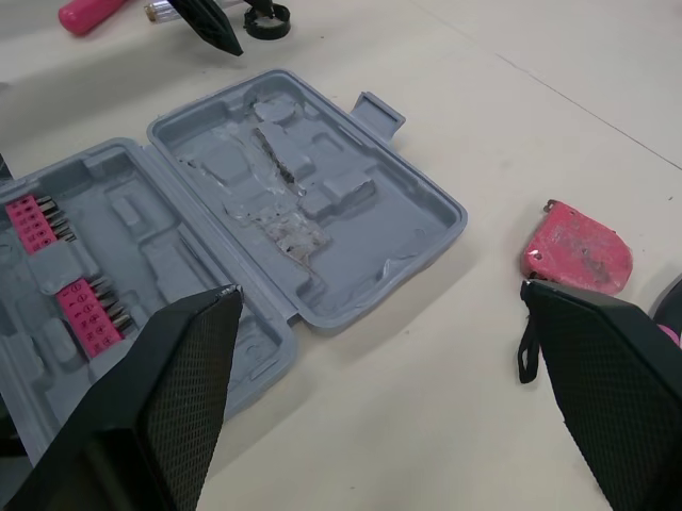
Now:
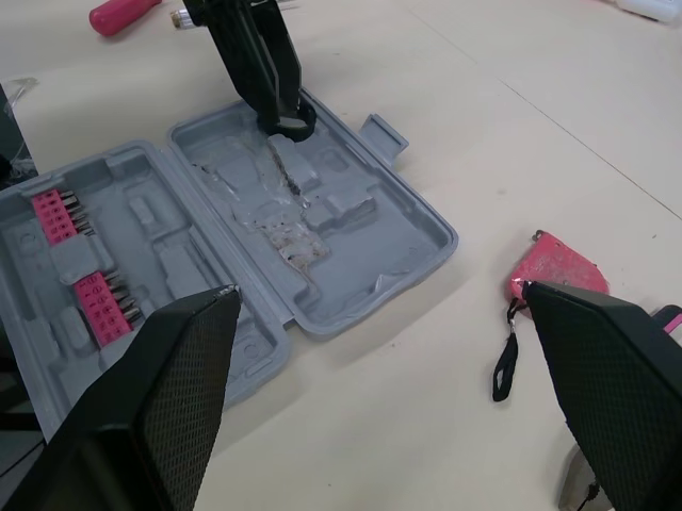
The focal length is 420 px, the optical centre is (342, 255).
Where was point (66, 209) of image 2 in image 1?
[44, 215]
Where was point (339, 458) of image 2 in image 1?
[359, 460]
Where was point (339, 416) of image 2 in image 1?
[355, 415]
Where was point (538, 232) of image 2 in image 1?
[550, 202]
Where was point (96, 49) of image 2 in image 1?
[68, 48]
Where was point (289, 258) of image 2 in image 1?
[288, 249]
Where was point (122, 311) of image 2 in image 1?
[110, 319]
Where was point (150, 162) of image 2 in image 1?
[132, 160]
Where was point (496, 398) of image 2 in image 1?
[523, 380]
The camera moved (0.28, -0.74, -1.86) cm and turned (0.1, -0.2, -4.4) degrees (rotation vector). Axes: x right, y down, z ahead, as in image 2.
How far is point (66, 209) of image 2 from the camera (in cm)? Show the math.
Match in image 1: (44, 215)
Lens distortion: small
Without the rotation = (44, 215) rotated by (-0.1, 0.2, 4.4) degrees = (50, 193)
Shift in x = 50 - 66 = -16 px
Pixels from centre = 50 - 342 = -292 px
Depth = (focal length * move right - pixels from centre * move ahead) / shift = (420 * 0.28 - (-292) * (-1.86)) / (-16) = (117.6 - 543.12) / (-16) = -425.52 / (-16) = 26.6 cm
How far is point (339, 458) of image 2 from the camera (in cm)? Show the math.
Match in image 1: (359, 460)
Lens distortion: small
Without the rotation = (359, 460) rotated by (-0.1, 0.2, 4.4) degrees = (345, 462)
Shift in x = 345 - 339 = 6 px, too small to triangulate
Estimated depth: about 21.1 cm
